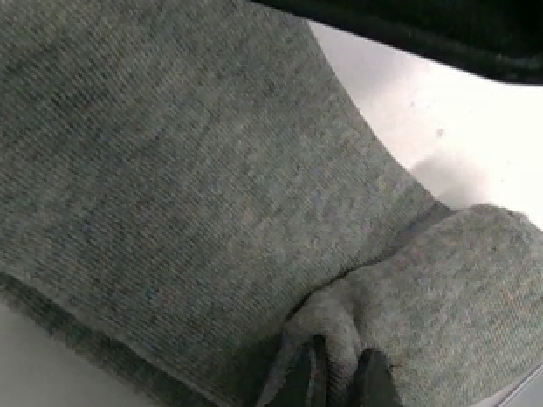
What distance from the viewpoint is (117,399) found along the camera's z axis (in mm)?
142

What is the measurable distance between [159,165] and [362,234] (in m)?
0.054

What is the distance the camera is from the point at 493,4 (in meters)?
0.082

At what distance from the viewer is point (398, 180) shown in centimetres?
17.1

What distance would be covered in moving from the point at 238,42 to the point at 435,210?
0.228ft

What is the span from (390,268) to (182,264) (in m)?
0.046

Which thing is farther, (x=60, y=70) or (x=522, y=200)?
(x=522, y=200)

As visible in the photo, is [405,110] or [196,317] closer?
[196,317]

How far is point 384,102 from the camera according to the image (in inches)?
6.91

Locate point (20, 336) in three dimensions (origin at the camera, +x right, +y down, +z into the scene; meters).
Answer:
(-0.046, 0.025, 0.131)

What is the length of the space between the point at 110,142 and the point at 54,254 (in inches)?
0.88

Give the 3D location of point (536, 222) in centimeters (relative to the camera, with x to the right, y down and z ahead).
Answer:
(8.8, 0.6, 21.9)

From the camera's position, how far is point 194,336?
0.472 feet

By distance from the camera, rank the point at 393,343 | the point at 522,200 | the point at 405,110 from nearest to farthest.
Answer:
the point at 393,343 < the point at 405,110 < the point at 522,200

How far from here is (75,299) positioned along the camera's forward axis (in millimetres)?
132

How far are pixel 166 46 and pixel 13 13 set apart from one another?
0.027 m

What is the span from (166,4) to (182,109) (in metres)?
0.019

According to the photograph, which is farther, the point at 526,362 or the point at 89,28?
the point at 526,362

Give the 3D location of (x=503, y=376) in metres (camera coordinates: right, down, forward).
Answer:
(0.054, 0.040, 0.151)

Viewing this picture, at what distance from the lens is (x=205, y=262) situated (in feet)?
0.471

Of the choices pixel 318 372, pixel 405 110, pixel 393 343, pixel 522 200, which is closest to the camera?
pixel 318 372

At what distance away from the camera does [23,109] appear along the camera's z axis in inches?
4.83

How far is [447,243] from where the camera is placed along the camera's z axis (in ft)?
0.509
